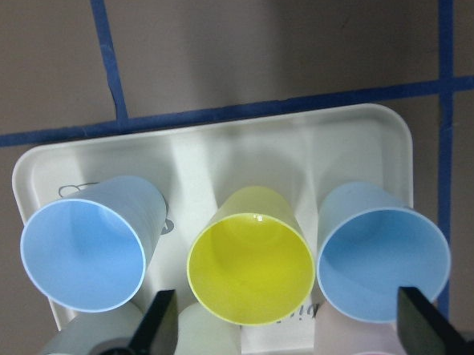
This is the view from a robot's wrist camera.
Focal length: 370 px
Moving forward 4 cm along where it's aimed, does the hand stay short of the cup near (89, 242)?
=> Yes.
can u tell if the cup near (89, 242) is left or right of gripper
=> Left.
